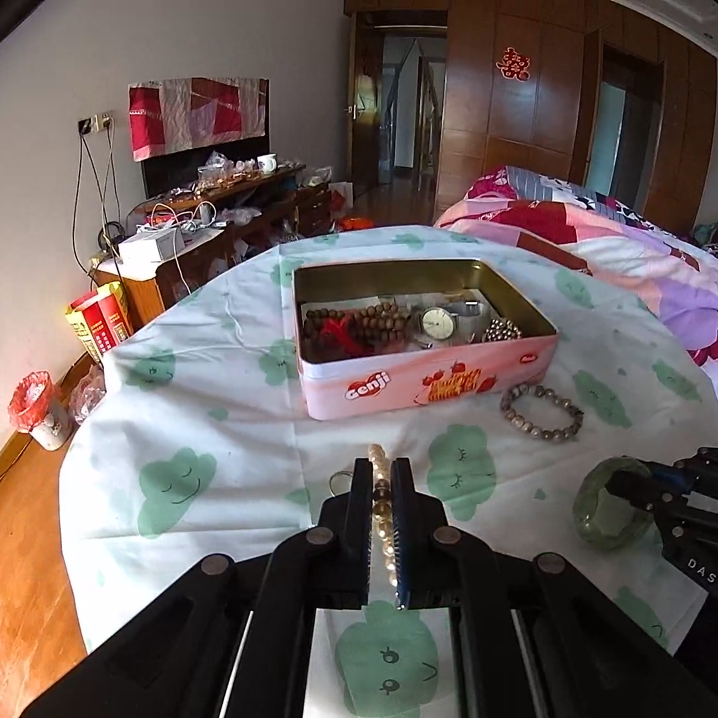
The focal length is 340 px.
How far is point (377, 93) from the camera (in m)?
2.756
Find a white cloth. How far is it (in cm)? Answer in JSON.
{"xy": [201, 410], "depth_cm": 21.0}
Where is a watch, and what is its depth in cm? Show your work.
Location: (437, 322)
Opposite edges: (425, 311), (450, 336)
Span in pixels = √((450 - 425)² + (336 - 311)²) = 35 px
Real span ≈ 3.0 cm
Depth = focal length · real span / span in pixels = 340 · 3.0 / 35 = 29.1 cm
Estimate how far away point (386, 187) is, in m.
3.686
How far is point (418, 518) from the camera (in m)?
0.084
